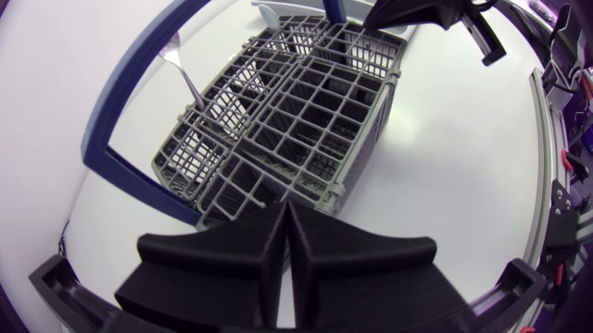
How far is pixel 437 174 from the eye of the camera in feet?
0.67

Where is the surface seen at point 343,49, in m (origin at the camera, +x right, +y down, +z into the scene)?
(0.052, -0.095, 0.175)

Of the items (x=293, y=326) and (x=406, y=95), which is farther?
(x=406, y=95)

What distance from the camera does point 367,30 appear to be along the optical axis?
0.16 meters

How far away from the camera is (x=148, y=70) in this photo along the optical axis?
1.559 ft

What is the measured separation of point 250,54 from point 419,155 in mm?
225

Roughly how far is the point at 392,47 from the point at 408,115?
0.405 feet

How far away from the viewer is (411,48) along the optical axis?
0.965 feet

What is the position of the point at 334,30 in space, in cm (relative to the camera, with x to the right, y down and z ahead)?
(4.5, -11.5, 17.4)

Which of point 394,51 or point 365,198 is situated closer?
point 394,51

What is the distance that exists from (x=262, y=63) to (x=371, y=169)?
0.546 ft

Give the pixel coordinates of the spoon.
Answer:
[178,67]

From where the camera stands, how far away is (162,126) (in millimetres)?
365

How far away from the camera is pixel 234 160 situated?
0.475 ft

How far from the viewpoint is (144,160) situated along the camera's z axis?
13.43 inches

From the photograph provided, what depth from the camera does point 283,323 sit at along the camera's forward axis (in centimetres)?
17.5

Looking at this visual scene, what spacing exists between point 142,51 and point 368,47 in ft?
0.57

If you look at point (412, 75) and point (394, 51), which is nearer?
point (394, 51)
